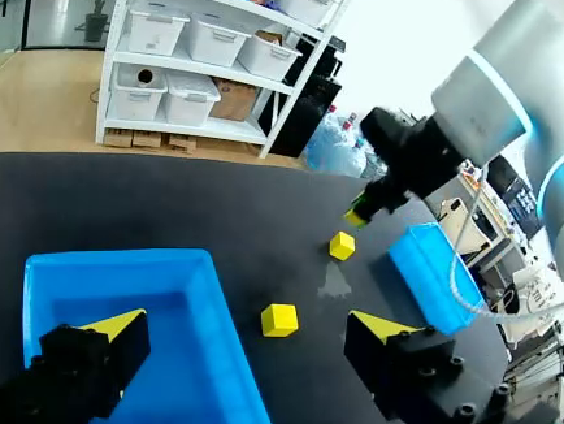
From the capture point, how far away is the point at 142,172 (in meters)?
0.360

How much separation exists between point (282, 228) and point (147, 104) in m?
1.247

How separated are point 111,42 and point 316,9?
1.089 m

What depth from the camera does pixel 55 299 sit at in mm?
189

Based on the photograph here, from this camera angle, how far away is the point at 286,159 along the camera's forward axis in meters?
2.043

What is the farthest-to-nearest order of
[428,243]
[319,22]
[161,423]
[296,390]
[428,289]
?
[319,22]
[428,243]
[428,289]
[296,390]
[161,423]

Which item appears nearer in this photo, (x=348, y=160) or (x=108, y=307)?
(x=108, y=307)

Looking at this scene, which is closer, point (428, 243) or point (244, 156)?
point (428, 243)

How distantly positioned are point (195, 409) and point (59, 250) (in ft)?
0.728

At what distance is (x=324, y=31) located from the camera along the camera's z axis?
1.338 metres

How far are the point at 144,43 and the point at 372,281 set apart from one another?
134.1cm

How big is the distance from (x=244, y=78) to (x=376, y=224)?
3.836ft

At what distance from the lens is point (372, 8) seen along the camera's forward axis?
1.901 metres

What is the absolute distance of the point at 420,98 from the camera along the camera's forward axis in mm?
2901

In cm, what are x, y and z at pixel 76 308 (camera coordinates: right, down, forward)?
(-19.7, 9.6, 19.8)

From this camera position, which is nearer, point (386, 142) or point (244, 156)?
point (386, 142)

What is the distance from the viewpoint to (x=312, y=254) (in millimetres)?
420

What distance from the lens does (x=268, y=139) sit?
180.6cm

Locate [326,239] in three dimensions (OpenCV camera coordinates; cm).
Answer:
(7.7, 4.7, 46.3)

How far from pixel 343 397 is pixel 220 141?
1.761 m

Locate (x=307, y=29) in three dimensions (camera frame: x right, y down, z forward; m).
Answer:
(0.173, -1.009, 1.275)

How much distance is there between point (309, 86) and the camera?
165.0 cm

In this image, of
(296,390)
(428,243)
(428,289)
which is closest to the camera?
(296,390)
